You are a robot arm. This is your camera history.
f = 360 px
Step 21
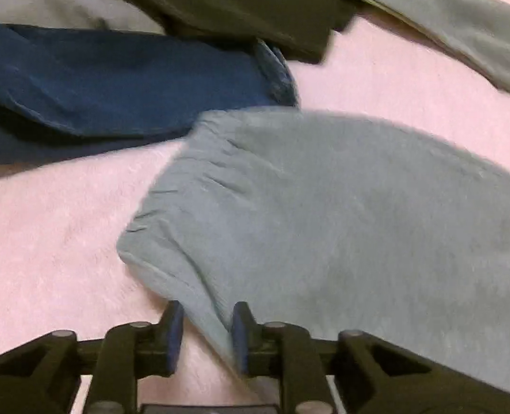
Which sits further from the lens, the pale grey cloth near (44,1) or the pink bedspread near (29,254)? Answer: pale grey cloth
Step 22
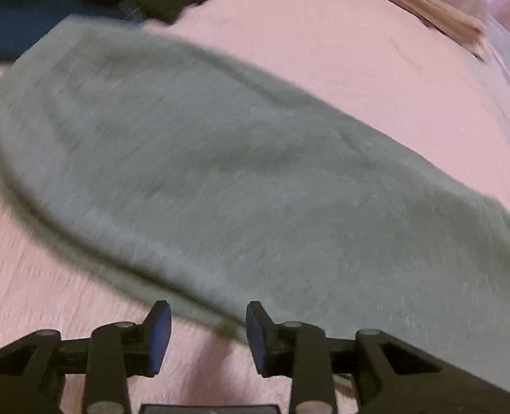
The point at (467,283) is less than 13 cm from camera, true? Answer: no
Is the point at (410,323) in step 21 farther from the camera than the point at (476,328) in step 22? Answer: no
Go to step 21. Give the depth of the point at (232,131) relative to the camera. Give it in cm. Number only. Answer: 23.9
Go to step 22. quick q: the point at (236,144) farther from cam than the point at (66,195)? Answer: yes
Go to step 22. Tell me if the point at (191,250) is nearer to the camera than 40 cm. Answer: yes
